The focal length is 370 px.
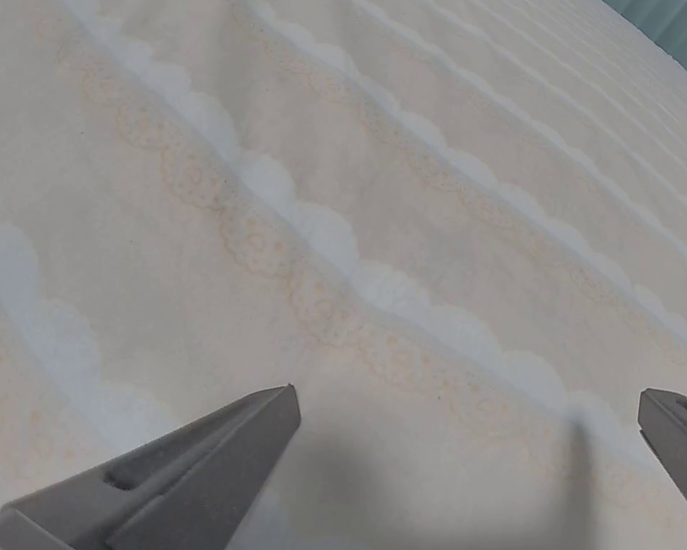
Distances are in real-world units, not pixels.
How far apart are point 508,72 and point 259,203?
0.677ft

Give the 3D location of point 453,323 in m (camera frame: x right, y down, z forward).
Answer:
(0.035, 0.016, 0.118)

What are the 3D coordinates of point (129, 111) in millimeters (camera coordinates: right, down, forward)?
(-80, -54, 124)

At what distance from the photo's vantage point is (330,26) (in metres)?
0.183

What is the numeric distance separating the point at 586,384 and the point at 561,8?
59.6cm

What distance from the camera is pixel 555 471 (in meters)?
0.099

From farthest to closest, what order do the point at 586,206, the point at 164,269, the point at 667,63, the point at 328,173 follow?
1. the point at 667,63
2. the point at 586,206
3. the point at 328,173
4. the point at 164,269

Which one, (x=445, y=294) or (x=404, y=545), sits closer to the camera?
(x=404, y=545)

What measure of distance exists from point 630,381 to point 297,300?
0.132m

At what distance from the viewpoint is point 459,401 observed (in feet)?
0.347

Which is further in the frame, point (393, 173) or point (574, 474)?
point (393, 173)

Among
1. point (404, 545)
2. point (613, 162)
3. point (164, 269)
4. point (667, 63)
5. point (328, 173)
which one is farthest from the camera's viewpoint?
point (667, 63)

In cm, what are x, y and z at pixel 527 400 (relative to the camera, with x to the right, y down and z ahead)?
(5.7, 4.3, 10.9)

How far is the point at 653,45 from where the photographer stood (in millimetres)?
664

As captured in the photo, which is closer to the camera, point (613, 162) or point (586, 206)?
point (586, 206)

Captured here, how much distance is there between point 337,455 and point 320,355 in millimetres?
26

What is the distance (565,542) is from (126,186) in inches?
6.64

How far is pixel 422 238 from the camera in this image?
0.432 feet

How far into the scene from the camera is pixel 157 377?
92 millimetres

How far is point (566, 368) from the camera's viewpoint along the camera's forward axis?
4.65 inches

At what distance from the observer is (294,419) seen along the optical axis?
96mm

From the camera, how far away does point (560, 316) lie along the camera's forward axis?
0.422 ft

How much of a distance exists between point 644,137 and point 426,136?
0.837 feet
